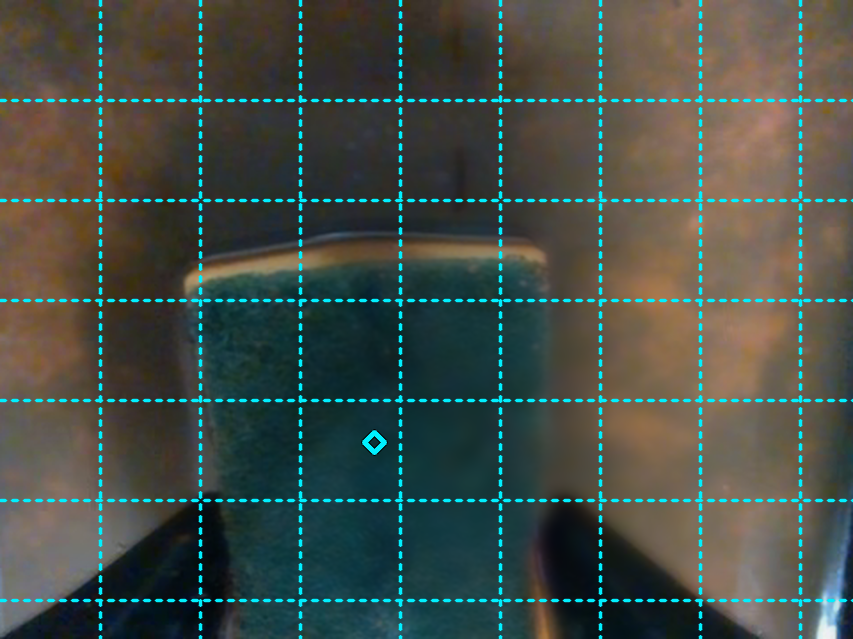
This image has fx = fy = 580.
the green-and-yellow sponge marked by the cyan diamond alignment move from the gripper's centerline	Left 0.001 m, up 0.022 m
